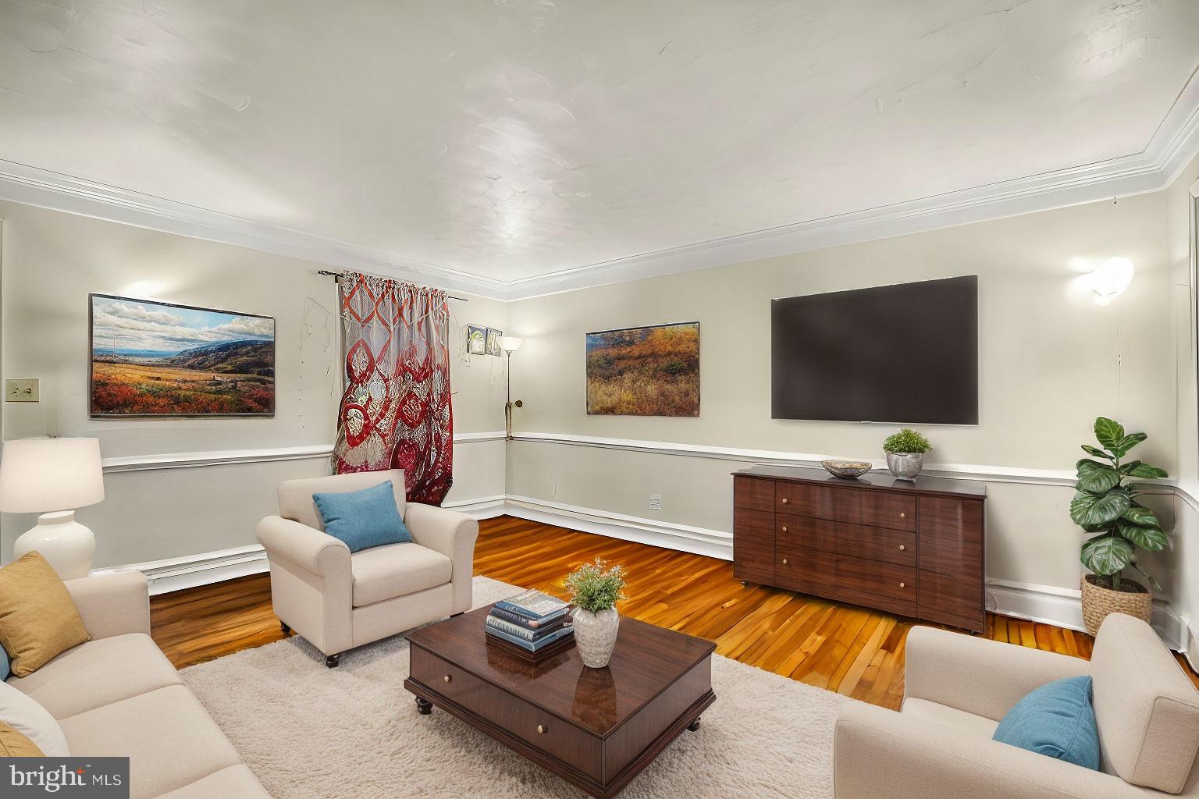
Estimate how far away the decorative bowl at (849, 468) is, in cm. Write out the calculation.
Edges: (821, 465), (871, 468)
Actual size ≈ 32.7 cm
Size in the image = sqrt((871 - 821)^2 + (468 - 465)^2) = 50 px
Focal length ≈ 540 px
Depth = focal length * actual size / size in the image = 540 * 32.7 / 50 = 353.2 cm
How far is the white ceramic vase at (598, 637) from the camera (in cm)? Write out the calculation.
Edges: (598, 610), (598, 669)
Actual size ≈ 21.2 cm
Size in the image = 669 - 610 = 59 px
Depth = focal length * actual size / size in the image = 540 * 21.2 / 59 = 194.0 cm
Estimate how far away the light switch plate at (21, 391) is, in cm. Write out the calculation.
Edges: (4, 390), (39, 390)
Actual size ≈ 20.6 cm
Size in the image = 39 - 4 = 35 px
Depth = focal length * actual size / size in the image = 540 * 20.6 / 35 = 317.8 cm
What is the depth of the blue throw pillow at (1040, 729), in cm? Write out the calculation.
Edges: (992, 737), (1099, 736)
Actual size ≈ 23.9 cm
Size in the image = sqrt((1099 - 992)^2 + (737 - 736)^2) = 107 px
Depth = focal length * actual size / size in the image = 540 * 23.9 / 107 = 120.6 cm
